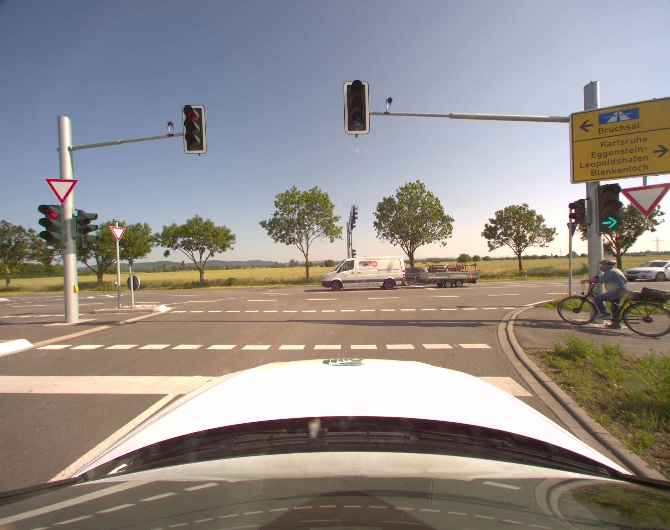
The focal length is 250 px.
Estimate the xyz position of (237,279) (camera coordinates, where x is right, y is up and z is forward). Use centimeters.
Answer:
(-1530, -243, 3751)

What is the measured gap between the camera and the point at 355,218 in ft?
61.2

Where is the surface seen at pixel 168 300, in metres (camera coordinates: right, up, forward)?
(-9.40, -1.99, 13.75)

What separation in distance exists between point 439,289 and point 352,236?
10.6m

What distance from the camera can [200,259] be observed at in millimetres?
33610

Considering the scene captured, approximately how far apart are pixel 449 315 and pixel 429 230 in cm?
2747

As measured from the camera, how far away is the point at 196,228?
32.3 metres

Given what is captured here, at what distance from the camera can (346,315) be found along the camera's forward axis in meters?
7.79

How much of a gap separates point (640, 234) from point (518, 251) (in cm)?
1471

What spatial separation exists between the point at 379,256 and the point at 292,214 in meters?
18.1

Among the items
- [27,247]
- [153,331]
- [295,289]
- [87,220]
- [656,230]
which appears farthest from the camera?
[27,247]

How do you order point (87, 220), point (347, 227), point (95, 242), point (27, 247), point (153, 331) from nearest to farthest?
1. point (153, 331)
2. point (87, 220)
3. point (95, 242)
4. point (347, 227)
5. point (27, 247)

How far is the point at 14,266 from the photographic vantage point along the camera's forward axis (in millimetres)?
36760

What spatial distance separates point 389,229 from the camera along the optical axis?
3583 centimetres

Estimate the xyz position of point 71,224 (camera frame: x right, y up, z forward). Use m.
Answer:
(-7.99, 1.16, 7.47)

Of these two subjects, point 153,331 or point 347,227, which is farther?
point 347,227

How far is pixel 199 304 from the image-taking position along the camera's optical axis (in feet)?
37.1

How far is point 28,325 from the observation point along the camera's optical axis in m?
7.33

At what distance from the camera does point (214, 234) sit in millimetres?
33380

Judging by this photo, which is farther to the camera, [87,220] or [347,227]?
[347,227]

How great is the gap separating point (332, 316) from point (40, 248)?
46.9m

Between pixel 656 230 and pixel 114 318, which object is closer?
pixel 114 318

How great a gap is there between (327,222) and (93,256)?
3309 centimetres
